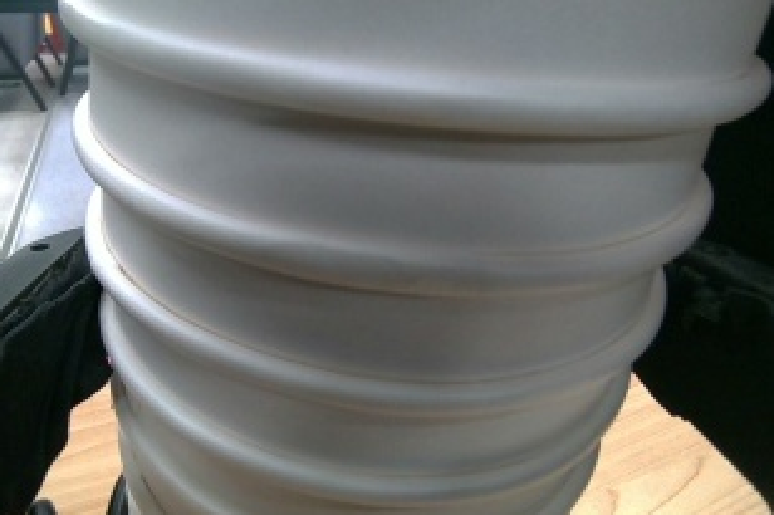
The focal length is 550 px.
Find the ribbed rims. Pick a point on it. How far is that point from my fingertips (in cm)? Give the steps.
Where the fingertips would meet: pixel (354, 277), depth: about 11.4 cm
Ribbed rims: pixel (378, 317), depth: about 5.1 cm
Ahead = object depth - fingertip depth = 5.1 - 11.4 = -6.3 cm
Right of the fingertips: about -0.3 cm
Down from the fingertips: about 0.0 cm
Distance = sqrt(ahead^2 + right^2 + down^2) = sqrt((-6.3)^2 + (-0.3)^2 + 0.0^2) = 6.3 cm
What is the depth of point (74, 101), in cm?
314.7
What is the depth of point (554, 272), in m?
0.048
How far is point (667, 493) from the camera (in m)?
0.286
